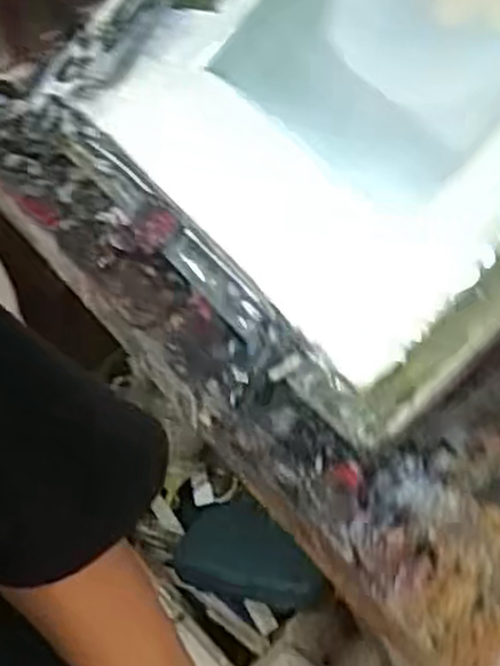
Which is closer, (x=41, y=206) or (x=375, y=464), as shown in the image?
(x=375, y=464)

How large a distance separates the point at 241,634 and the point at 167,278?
0.769 metres

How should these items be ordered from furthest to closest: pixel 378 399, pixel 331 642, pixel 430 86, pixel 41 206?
pixel 331 642
pixel 41 206
pixel 430 86
pixel 378 399

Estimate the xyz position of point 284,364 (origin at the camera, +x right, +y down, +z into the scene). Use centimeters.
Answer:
(2.1, 2.0, 54.1)

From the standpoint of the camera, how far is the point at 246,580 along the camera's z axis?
1.155m

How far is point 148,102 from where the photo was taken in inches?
25.31

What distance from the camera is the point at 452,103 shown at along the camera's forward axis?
587 millimetres

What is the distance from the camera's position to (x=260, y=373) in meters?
0.542

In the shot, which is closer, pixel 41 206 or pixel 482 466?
pixel 482 466

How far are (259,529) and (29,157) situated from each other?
74.0cm

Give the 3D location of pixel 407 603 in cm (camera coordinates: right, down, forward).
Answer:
(9.6, 16.5, 52.7)

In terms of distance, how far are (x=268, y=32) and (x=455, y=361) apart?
27.9 cm

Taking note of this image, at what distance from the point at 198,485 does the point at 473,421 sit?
2.539ft

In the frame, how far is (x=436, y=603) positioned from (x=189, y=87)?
391mm

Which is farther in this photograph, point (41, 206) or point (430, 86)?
point (41, 206)

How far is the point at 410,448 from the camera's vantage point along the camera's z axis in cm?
57.3

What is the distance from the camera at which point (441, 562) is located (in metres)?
0.541

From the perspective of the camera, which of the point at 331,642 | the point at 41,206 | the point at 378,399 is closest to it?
the point at 378,399

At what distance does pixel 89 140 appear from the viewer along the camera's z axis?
2.053 feet

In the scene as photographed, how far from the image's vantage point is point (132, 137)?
2.146 ft

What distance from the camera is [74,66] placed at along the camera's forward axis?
0.646m

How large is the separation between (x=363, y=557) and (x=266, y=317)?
0.162 m

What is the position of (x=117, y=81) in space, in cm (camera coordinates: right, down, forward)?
(-9.6, -18.0, 63.7)
